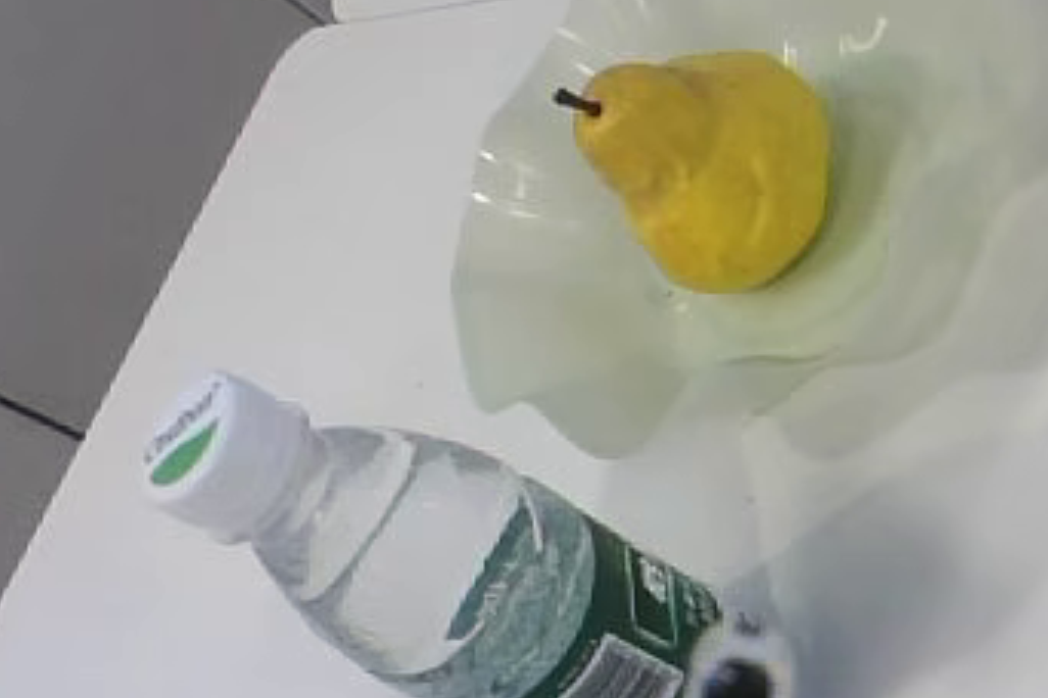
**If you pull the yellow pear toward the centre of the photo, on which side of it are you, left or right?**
Left

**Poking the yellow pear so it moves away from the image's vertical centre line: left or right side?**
Left

